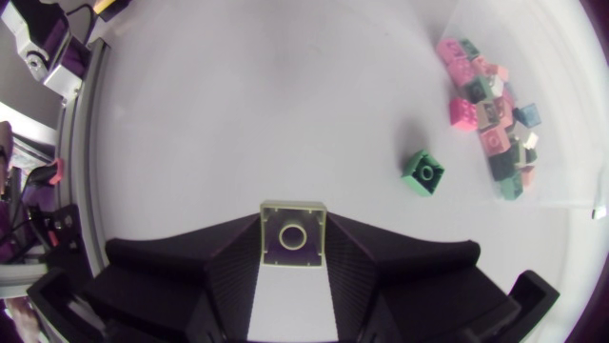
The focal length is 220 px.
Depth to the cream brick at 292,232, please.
around 102mm
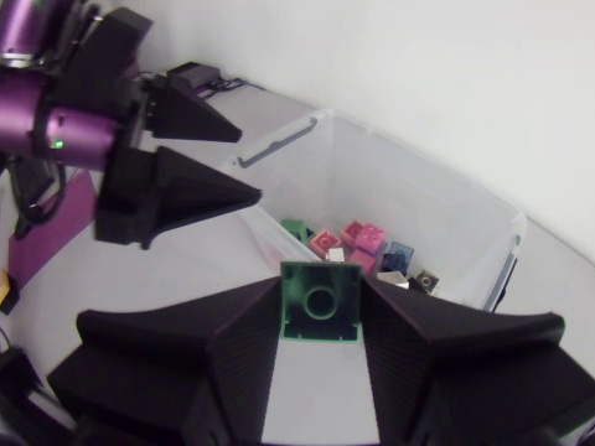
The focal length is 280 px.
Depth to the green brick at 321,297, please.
around 105mm
